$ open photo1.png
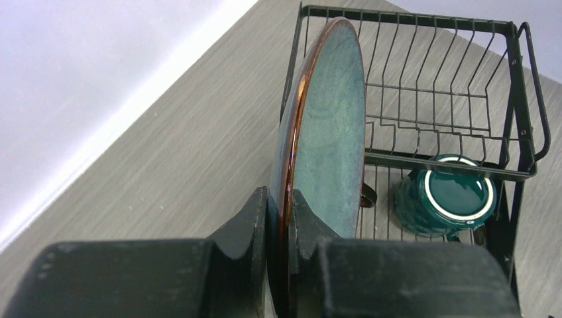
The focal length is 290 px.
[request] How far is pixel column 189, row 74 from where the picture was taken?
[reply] Roughly 0.511 m
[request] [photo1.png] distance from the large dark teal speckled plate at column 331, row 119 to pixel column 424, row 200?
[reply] Roughly 0.167 m
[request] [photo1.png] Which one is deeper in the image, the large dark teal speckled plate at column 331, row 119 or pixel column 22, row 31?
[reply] Pixel column 22, row 31
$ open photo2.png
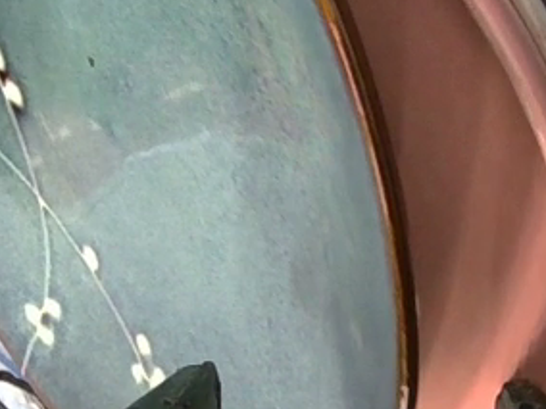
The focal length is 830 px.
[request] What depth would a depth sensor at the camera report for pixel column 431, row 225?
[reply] Roughly 0.138 m
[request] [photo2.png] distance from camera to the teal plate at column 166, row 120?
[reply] Roughly 0.183 m
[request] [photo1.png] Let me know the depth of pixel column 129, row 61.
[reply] Roughly 0.444 m
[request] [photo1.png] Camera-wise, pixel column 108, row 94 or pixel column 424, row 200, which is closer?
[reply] Pixel column 424, row 200
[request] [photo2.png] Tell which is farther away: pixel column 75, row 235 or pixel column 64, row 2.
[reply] Pixel column 75, row 235
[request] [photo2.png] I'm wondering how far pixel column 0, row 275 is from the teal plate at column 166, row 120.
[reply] Roughly 0.115 m
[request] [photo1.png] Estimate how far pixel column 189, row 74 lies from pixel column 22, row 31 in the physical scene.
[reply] Roughly 0.230 m
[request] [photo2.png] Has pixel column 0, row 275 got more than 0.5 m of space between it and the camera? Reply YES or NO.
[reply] NO
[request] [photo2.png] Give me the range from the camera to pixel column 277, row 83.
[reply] Roughly 0.145 m
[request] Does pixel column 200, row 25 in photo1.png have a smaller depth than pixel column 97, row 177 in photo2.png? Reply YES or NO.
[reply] NO
